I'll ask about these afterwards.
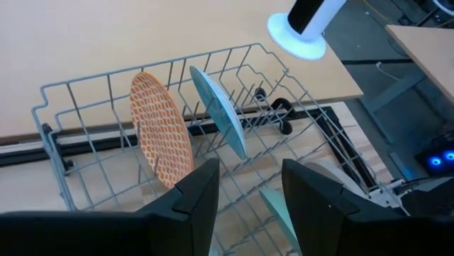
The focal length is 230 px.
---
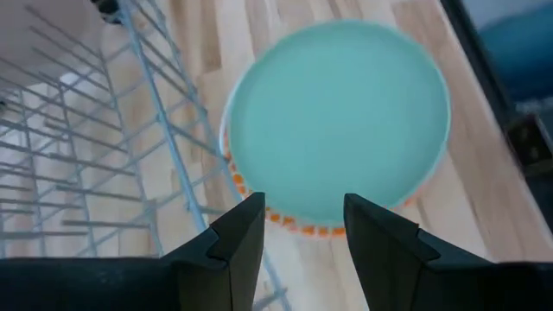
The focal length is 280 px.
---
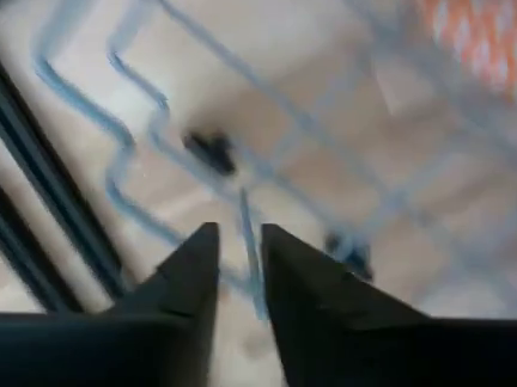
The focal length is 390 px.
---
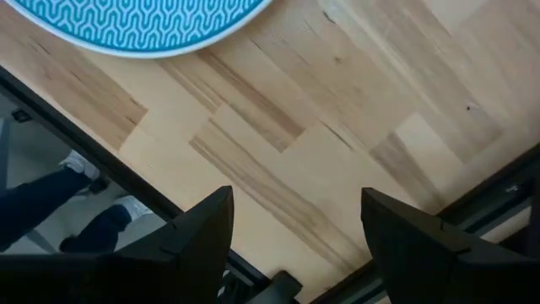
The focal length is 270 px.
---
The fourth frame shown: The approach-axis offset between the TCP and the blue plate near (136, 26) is 7.9 cm.
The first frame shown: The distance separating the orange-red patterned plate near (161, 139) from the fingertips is 32.8 cm.
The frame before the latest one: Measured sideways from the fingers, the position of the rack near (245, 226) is 2.1 cm to the right.
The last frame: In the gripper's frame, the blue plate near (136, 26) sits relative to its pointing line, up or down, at 7.0 cm up.
